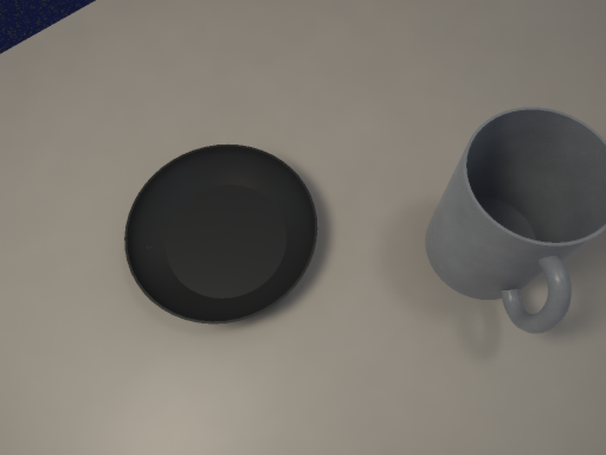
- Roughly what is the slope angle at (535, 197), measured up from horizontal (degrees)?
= 90
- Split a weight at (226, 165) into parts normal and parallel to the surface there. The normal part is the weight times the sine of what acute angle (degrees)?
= 47
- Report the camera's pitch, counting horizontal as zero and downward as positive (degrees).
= 68
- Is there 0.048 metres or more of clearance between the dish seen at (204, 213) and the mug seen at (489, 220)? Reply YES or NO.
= YES
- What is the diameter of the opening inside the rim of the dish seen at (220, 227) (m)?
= 0.115
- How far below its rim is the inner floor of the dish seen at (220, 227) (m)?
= 0.019
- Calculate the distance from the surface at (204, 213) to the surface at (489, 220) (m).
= 0.185
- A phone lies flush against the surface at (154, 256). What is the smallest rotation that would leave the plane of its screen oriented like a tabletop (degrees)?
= 38
